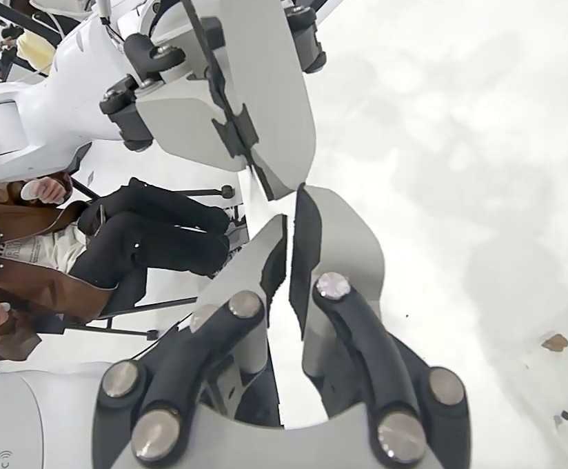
Taking the spot at pixel column 158, row 78 as the reference, how far behind it is the spot at pixel column 0, row 165 in depth? In cm, please. Just the number.
22.0
Report the depth value at the spot at pixel column 153, row 246. In cm, please. Just the number.
95.4
Which is farther away in this picture, the spot at pixel column 464, row 218 or the spot at pixel column 362, row 65?
spot at pixel column 362, row 65
Is the spot at pixel column 147, row 314 less than 80 centimetres from the camera? (yes/no)
no
